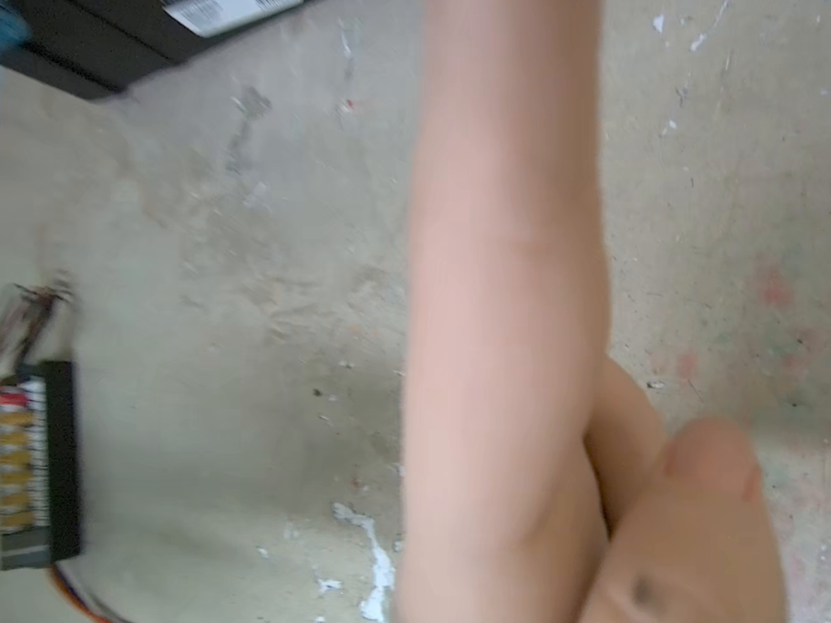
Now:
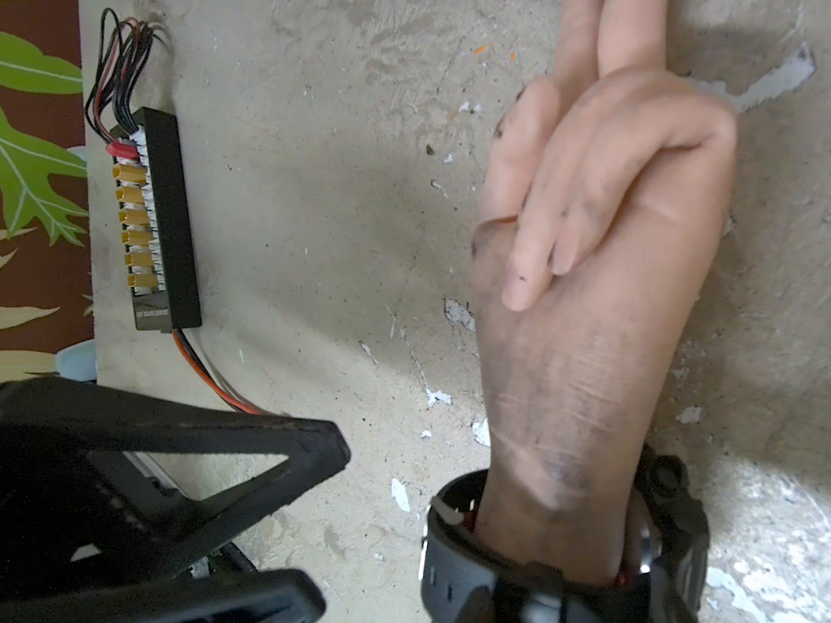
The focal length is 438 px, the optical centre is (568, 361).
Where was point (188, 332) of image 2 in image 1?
[64, 563]
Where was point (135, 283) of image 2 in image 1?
[6, 523]
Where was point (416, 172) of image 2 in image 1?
[306, 408]
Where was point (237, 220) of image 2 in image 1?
[135, 450]
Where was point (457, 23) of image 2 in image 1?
[335, 310]
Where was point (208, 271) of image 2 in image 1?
[96, 499]
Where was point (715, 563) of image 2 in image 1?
out of view
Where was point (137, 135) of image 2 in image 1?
[29, 384]
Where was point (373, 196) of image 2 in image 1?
[270, 426]
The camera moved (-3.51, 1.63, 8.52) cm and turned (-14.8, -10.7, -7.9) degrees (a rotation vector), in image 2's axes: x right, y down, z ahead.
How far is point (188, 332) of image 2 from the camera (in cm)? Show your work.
Same point in image 1: (64, 563)
Lens distortion: small, but non-square pixels can throw off triangulation
Depth by eye ≈ 33.3 cm
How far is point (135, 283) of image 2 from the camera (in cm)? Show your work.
Same point in image 1: (6, 523)
Lens distortion: small, but non-square pixels can throw off triangulation
Depth by eye ≈ 31.2 cm
